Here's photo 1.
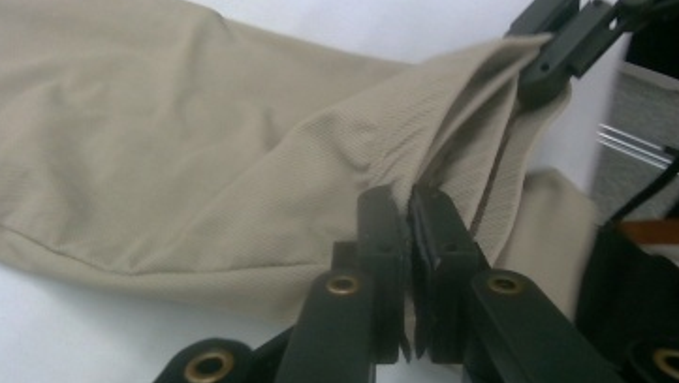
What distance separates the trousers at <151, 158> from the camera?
~20.7 centimetres.
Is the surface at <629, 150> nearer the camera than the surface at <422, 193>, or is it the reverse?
The surface at <422, 193>.
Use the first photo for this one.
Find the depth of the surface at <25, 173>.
~19.8 centimetres.
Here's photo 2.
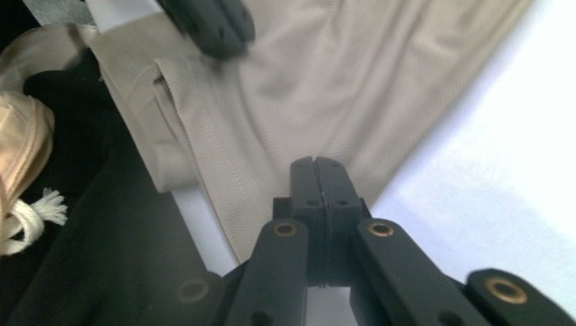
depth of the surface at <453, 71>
~11.8 centimetres.
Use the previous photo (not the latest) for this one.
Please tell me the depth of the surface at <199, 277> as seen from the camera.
~16.5 centimetres.
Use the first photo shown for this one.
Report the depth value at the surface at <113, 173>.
~20.0 centimetres.
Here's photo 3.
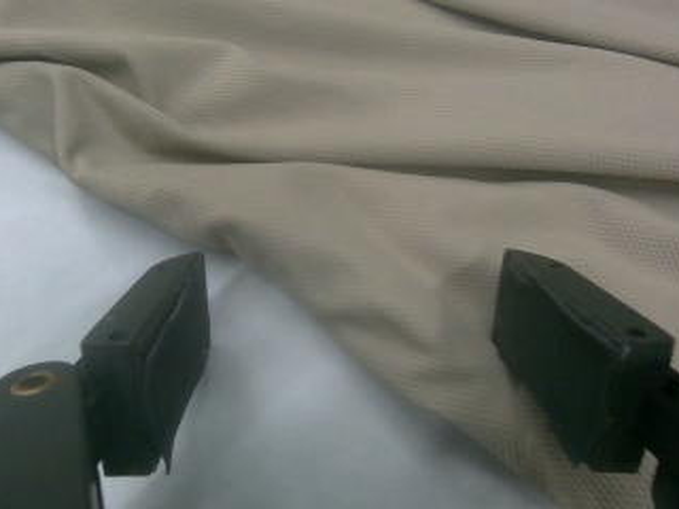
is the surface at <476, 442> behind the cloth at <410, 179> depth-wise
No.
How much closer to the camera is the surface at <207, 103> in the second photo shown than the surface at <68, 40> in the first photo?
12.3 centimetres.
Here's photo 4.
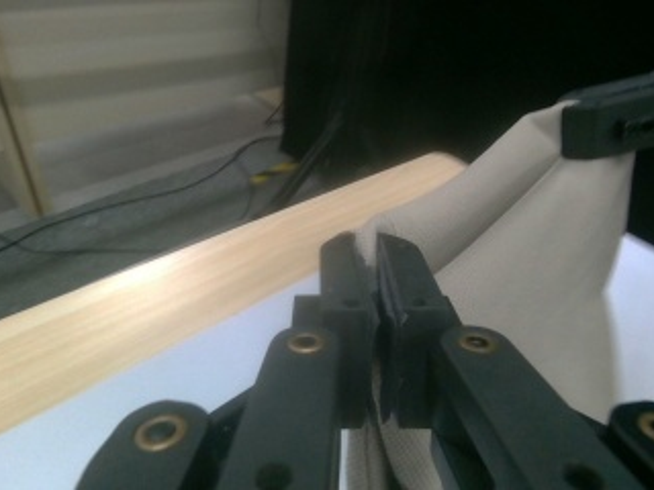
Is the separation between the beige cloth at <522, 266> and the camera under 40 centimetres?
Yes.
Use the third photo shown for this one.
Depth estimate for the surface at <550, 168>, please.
~11.6 centimetres.
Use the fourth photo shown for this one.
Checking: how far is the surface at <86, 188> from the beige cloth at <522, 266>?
~156.9 centimetres.
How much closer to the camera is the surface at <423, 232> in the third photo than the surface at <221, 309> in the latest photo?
24.4 centimetres.
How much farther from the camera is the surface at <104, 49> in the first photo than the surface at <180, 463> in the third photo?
15.0 centimetres.
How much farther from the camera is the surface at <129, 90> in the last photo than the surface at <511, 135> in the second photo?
122.8 centimetres.
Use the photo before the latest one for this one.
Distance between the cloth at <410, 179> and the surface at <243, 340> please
~5.5 centimetres.
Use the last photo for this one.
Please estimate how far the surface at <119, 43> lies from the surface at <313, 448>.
~144.3 centimetres.
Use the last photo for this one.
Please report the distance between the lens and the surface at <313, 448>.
~5.2 centimetres.
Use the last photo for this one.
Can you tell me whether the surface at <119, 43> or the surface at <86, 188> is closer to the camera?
The surface at <119, 43>.
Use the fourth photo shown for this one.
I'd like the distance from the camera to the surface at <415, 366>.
~7.9 centimetres.
